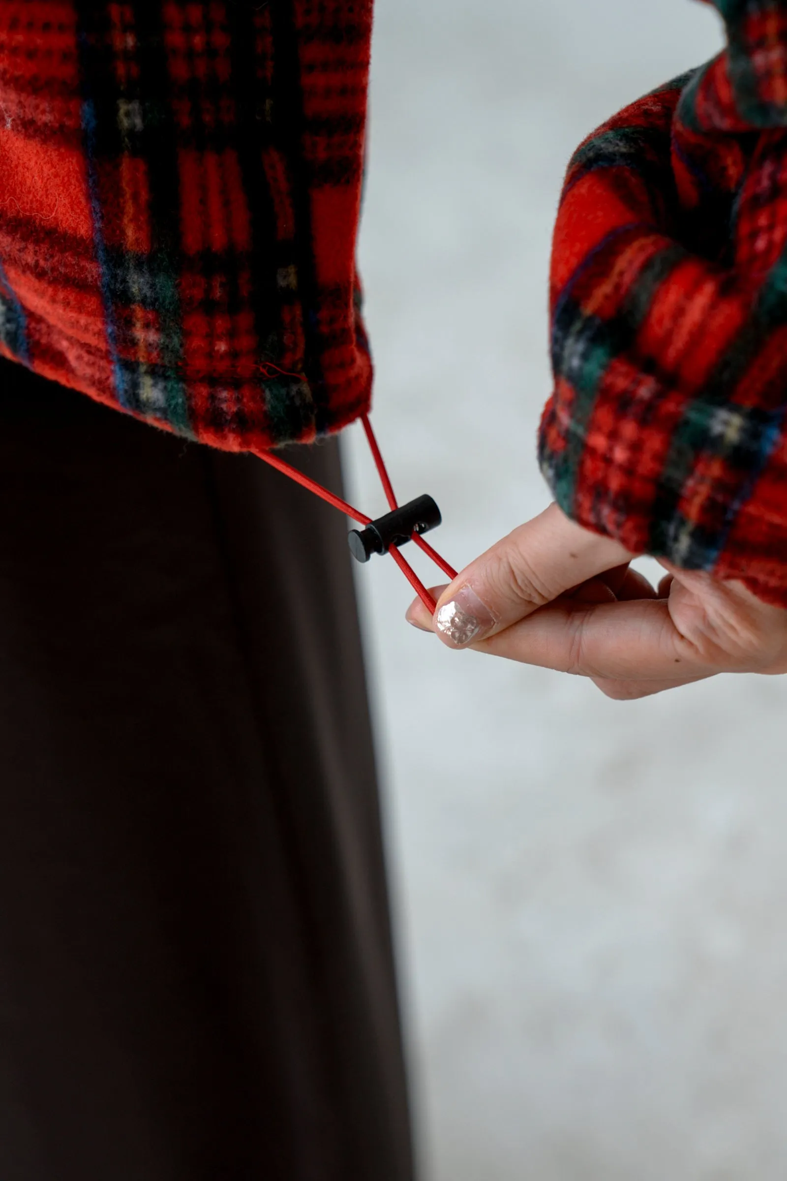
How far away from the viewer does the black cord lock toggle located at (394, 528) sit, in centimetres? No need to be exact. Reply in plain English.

The black cord lock toggle located at (394, 528) has a depth from the camera of 45 centimetres.

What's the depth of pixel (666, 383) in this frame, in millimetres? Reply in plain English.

From the lens, pixel (666, 383) is about 366 millimetres away.

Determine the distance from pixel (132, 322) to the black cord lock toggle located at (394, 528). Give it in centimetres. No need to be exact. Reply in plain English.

The distance from pixel (132, 322) to the black cord lock toggle located at (394, 528) is 9 centimetres.

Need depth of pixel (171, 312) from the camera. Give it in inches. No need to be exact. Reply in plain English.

The distance between the lens and pixel (171, 312) is 16 inches.

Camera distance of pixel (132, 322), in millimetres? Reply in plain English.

Along the camera's viewing axis, pixel (132, 322) is 399 millimetres out.

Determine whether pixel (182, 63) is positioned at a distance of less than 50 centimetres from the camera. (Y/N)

Y

